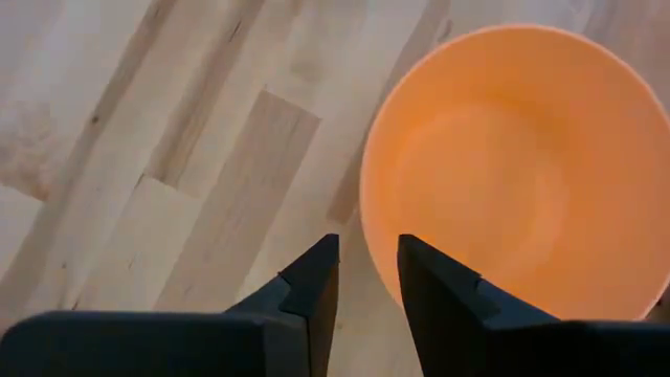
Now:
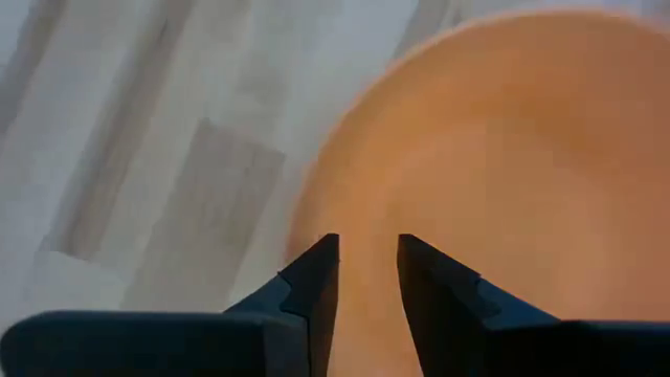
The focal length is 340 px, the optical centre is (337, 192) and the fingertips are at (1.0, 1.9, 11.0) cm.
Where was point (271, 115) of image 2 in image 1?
[313, 89]
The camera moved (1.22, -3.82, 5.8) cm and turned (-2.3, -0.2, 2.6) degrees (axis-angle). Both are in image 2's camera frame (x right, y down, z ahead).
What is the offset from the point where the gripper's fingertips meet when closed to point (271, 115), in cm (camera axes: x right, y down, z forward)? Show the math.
In image 1: (313, 89)
Lens distortion: small
Corrected for the turn = (313, 89) rotated by (2.3, 0.2, -2.6) degrees = (309, 75)
Disparity in y = 75 - 115 = -40 px
Pixels from centre = 75 - 192 = -117 px
Depth = (focal length * move down - pixels from centre * move ahead) / disparity = (340 * (-3.82) - (-117) * 5.8) / (-40) = (-1298.8 - (-678.6)) / (-40) = -620.2 / (-40) = 15.5 cm
Right of the camera = (x - centre x) * depth / focal length = (271 - 337) * 15.5 / 340 = -3.0 cm
Down from the camera = (y - centre y) * depth / focal length = (115 - 192) * 15.5 / 340 = -3.5 cm
Offset = (right, down, depth) - fingertips = (-3.0, -3.5, 15.5) - (1.0, 1.9, 11.0) = (-4.0, -5.4, 4.5) cm
Between the fingers? no
